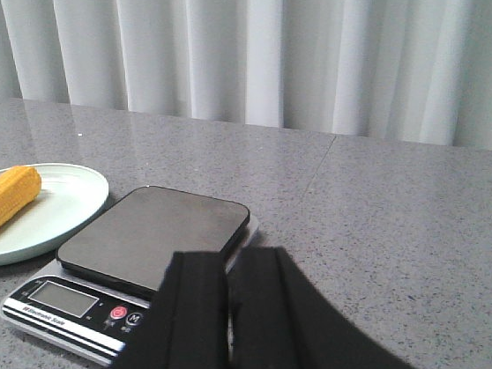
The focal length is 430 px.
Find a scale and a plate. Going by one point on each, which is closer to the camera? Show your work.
Scale: at (85, 301), depth ≈ 33.9 cm
Plate: at (73, 195), depth ≈ 52.1 cm
Compare the depths: 33.9 < 52.1
Closer: scale
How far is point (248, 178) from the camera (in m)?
0.57
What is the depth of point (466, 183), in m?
0.54
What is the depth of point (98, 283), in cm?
35.4
